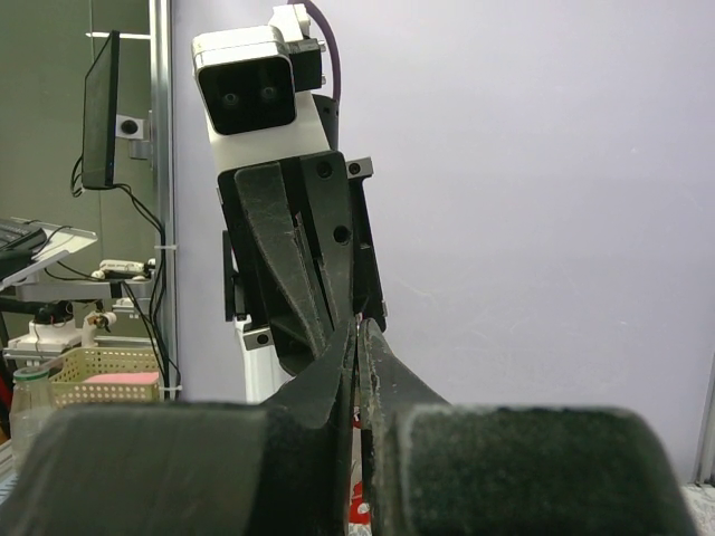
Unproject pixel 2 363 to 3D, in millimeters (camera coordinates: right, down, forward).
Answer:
(-1007, 254, 1213)

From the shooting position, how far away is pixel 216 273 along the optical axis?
78.3cm

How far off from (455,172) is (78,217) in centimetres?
268.0

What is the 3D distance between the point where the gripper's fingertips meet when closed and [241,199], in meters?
0.091

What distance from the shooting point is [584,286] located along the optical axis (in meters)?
0.788

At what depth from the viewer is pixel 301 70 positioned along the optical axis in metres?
0.205

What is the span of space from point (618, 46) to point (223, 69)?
2.588 feet

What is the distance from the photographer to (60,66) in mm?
2629

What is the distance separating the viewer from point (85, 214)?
2642 mm

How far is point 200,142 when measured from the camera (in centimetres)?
74.8

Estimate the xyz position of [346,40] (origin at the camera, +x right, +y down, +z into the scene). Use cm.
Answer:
(-2.4, -39.3, 73.3)

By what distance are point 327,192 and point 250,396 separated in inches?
16.07

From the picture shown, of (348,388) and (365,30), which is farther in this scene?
(365,30)

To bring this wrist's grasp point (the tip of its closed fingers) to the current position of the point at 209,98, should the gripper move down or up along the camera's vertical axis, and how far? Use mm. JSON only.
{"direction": "up", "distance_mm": 98}

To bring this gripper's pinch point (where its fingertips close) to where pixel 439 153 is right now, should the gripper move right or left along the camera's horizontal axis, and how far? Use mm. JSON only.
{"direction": "right", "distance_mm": 136}

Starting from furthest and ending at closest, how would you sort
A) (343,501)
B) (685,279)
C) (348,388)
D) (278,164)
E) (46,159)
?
(46,159) > (685,279) > (278,164) > (348,388) > (343,501)

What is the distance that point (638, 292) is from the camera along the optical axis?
0.788 m

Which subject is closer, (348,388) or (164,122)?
(348,388)

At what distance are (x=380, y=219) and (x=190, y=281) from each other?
0.359m

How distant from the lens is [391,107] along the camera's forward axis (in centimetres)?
74.8

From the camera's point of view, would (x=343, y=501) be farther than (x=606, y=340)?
No

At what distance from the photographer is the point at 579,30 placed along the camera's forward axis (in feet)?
2.382

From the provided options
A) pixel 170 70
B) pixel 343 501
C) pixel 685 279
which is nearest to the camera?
pixel 343 501

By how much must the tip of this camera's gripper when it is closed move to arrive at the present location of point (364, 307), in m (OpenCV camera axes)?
(0.002, 0.000, 0.081)

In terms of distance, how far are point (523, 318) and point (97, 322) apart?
3.740ft

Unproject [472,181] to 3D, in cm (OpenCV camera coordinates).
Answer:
(19.4, -16.0, 76.5)

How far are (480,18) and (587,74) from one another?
204mm
